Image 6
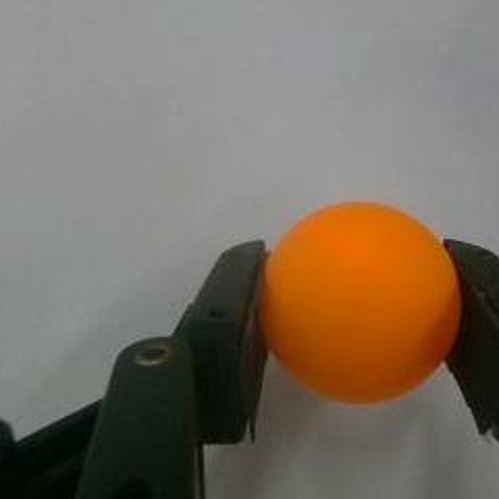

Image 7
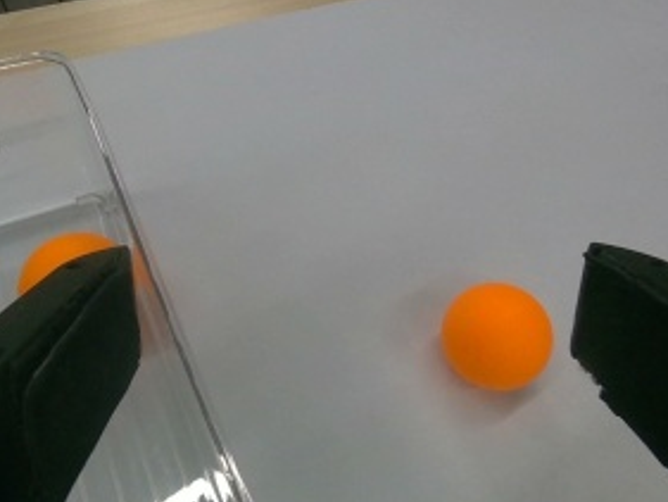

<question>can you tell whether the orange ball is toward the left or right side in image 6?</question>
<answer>right</answer>
